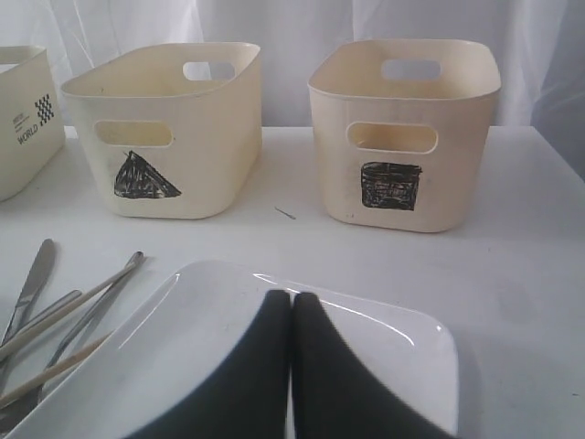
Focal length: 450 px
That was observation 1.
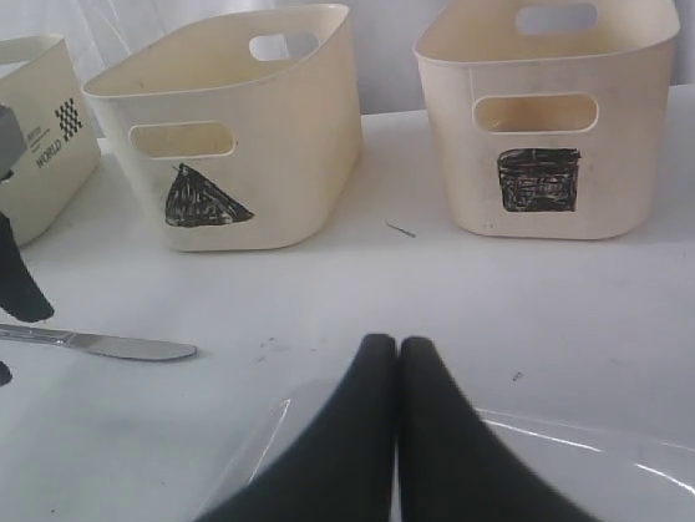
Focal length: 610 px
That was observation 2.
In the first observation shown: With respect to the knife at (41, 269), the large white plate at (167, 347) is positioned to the right in the frame.
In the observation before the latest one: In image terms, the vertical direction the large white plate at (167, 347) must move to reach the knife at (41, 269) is up.
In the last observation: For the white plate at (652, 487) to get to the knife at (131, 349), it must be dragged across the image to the left.
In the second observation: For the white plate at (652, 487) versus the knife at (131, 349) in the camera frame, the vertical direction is down.
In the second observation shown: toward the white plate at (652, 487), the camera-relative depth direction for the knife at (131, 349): closer
